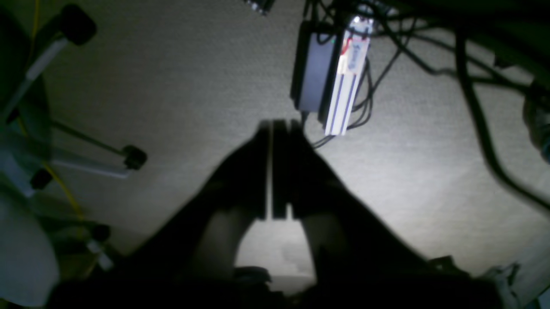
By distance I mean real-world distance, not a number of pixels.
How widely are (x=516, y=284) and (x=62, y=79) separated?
7.918 feet

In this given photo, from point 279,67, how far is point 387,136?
40.4 cm

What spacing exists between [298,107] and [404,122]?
0.336 m

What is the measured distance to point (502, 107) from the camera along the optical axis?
66.9 centimetres

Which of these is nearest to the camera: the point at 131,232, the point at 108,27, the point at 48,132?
the point at 108,27

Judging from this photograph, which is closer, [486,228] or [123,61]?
[123,61]

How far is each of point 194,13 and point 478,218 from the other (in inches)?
50.93

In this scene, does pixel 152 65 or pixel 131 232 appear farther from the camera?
pixel 131 232

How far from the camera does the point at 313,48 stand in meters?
0.543

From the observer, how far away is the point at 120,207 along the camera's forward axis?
1.067m

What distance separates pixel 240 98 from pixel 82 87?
1.546ft

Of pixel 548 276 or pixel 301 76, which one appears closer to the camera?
pixel 301 76

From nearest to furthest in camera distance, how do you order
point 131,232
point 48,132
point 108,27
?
point 108,27
point 48,132
point 131,232

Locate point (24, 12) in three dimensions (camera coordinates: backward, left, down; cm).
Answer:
(-56.3, 63.6, -36.1)

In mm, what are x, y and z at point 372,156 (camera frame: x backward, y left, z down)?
(-792, -314, 0)

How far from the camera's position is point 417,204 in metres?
0.947

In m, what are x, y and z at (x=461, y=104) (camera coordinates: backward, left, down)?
(-0.662, -0.519, -0.150)

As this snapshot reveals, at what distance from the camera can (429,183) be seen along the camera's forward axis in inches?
34.07

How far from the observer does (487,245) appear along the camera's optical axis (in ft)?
3.732

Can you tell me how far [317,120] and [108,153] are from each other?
2.456 ft

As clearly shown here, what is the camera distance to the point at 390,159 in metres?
0.798

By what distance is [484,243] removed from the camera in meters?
1.127

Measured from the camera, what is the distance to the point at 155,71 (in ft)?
2.063
